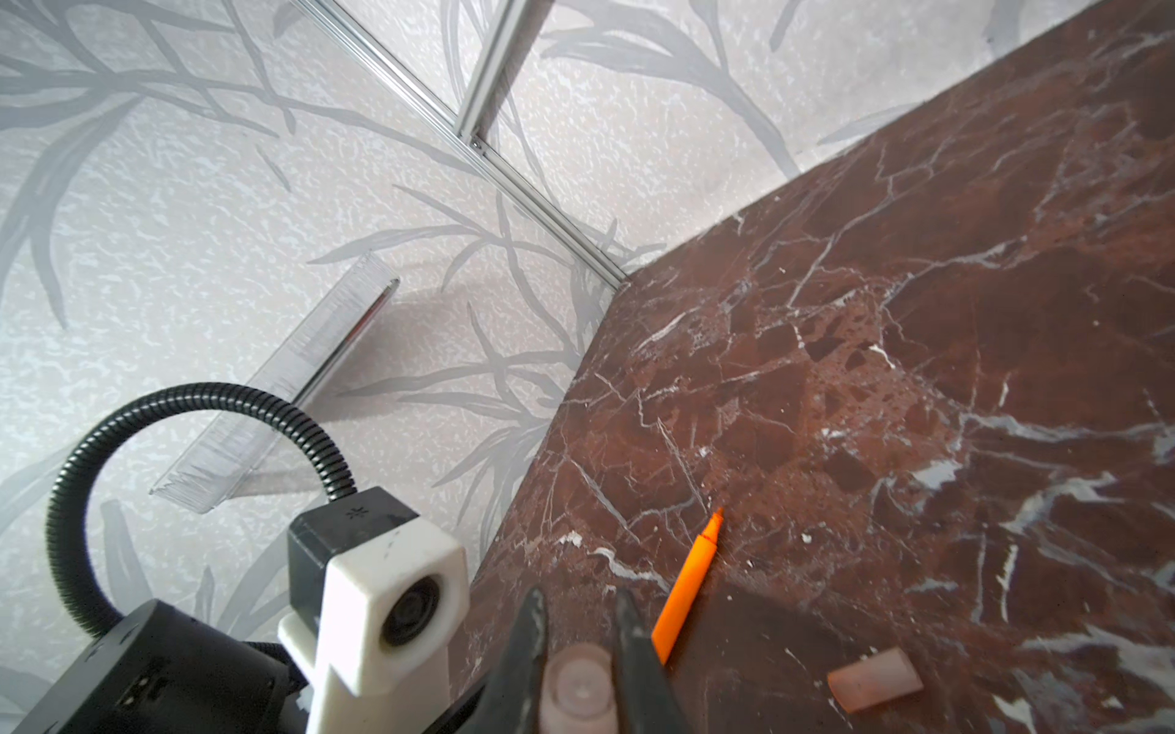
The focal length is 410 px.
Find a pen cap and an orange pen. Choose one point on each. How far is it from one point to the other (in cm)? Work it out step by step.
Pen cap: at (577, 704), depth ≈ 6.3 cm
Orange pen: at (691, 577), depth ≈ 30.1 cm
Gap in the image plane ≈ 12.7 cm
Depth gap = 30.1 − 6.3 = 23.8 cm
Straight-line distance = √(gap in the image plane² + depth gap²) = √(12.7² + 23.8²) = 27.0 cm
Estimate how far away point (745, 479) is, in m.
0.326
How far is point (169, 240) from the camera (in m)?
0.557
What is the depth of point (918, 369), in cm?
26.5
